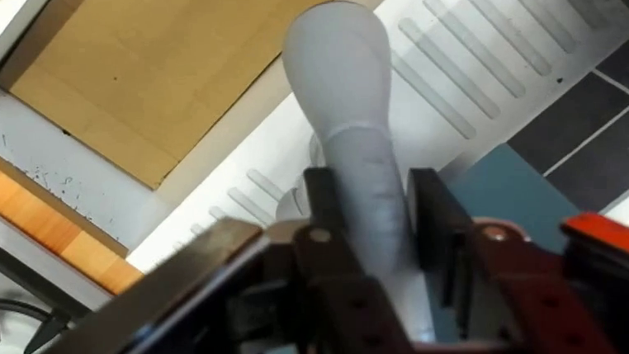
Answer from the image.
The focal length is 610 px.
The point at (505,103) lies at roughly fourteen inches from the camera.
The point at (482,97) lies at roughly fourteen inches from the camera.
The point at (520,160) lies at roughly twelve inches from the camera.
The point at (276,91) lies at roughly fifteen inches from the camera.
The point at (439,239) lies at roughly six inches from the camera.
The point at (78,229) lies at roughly sixteen inches from the camera.
